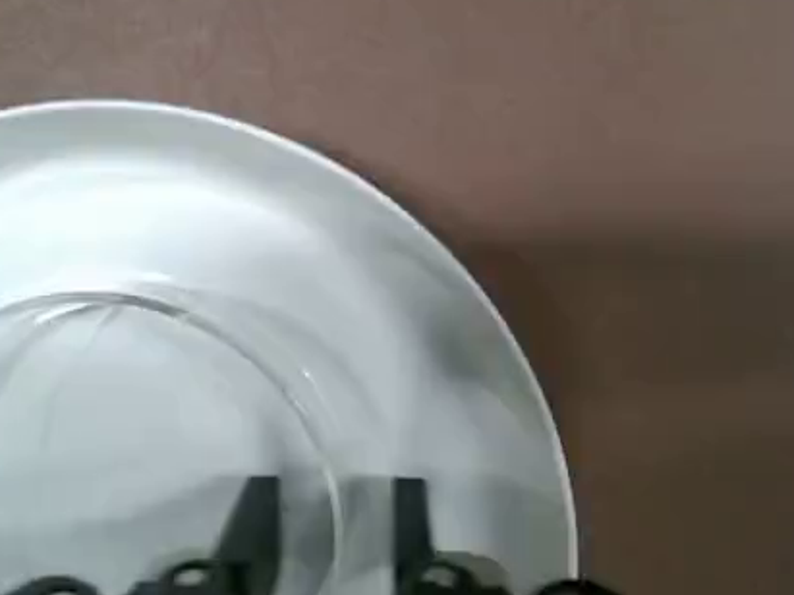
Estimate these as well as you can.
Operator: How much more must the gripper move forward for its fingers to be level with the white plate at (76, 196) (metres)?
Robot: 0.007
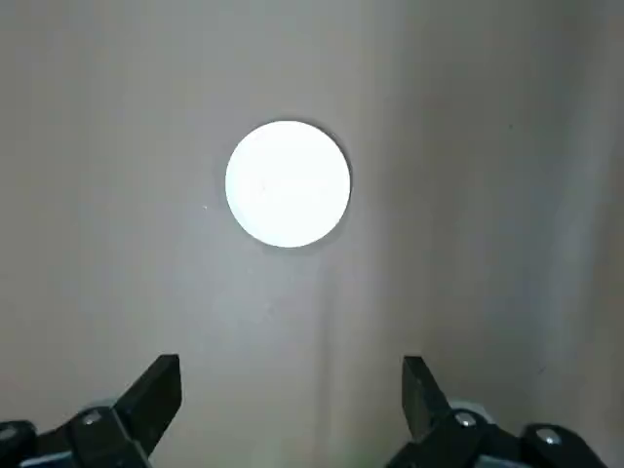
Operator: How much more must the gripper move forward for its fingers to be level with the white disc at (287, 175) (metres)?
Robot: 0.430
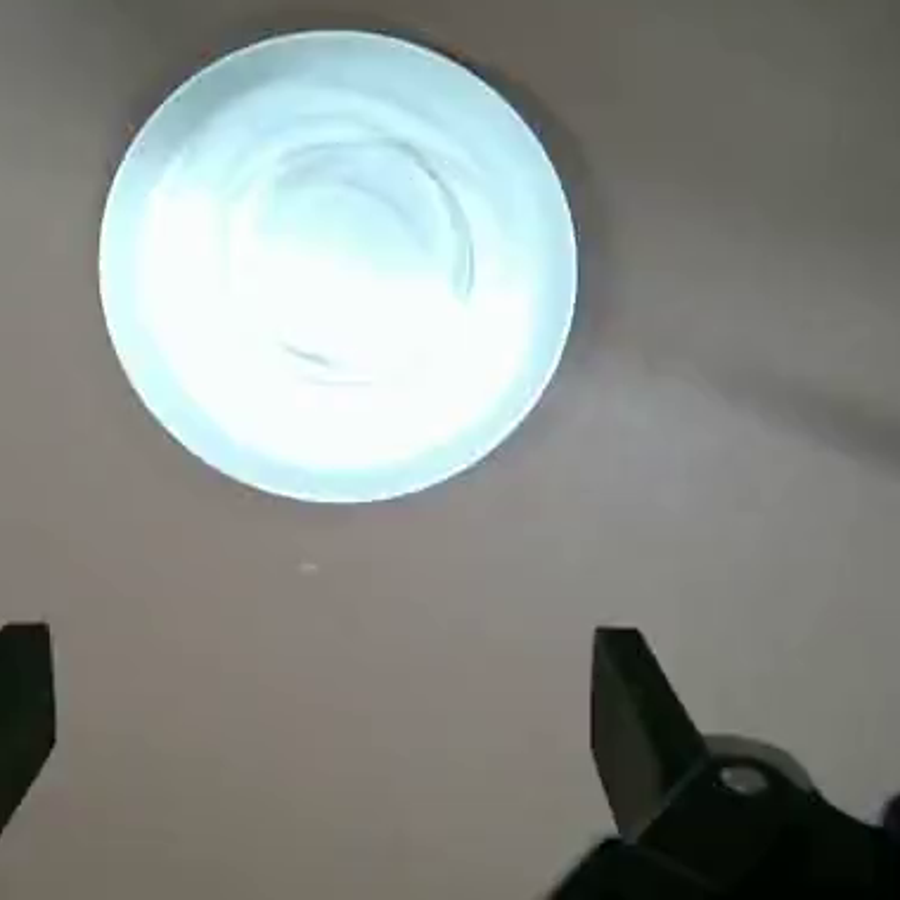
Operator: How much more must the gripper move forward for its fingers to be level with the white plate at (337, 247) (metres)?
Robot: 0.222
